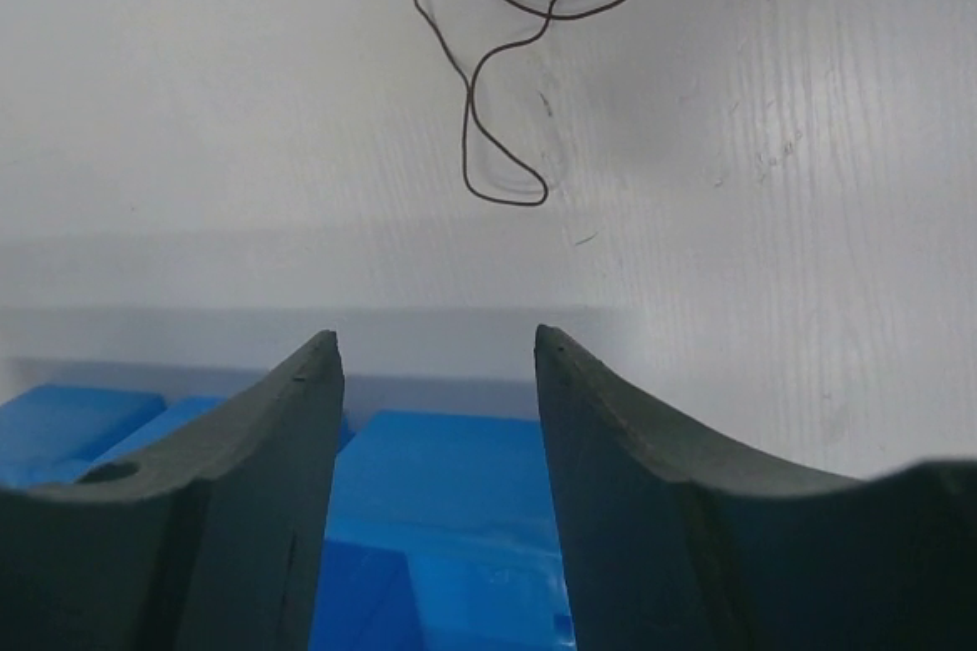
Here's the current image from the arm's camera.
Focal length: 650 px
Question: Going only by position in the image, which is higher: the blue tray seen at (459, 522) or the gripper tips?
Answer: The gripper tips.

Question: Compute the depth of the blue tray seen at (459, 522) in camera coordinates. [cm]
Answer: 28.1 cm.

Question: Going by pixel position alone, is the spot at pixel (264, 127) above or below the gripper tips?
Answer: Above.

